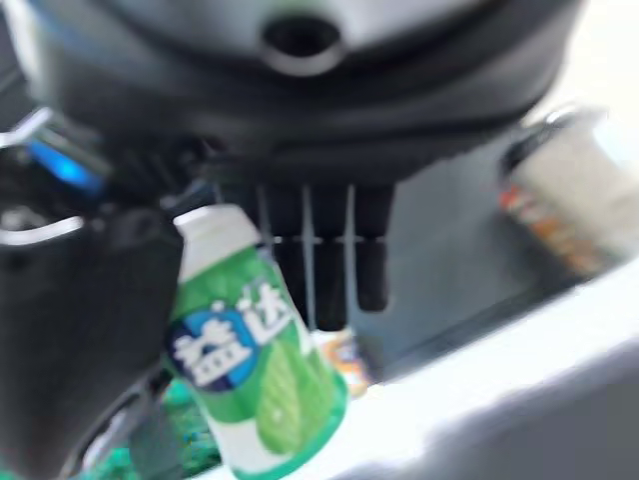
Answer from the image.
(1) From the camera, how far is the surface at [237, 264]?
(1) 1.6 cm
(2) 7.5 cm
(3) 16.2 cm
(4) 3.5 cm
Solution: 2
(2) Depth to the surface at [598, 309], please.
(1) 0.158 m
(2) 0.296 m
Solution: 1
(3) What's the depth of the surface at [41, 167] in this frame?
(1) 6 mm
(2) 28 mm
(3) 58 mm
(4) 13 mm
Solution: 3
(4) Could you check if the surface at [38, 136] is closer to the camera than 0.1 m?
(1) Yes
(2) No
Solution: 1
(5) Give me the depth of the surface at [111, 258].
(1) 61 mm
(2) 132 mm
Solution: 1
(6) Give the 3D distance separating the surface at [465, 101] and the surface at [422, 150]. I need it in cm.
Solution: 1.3 cm
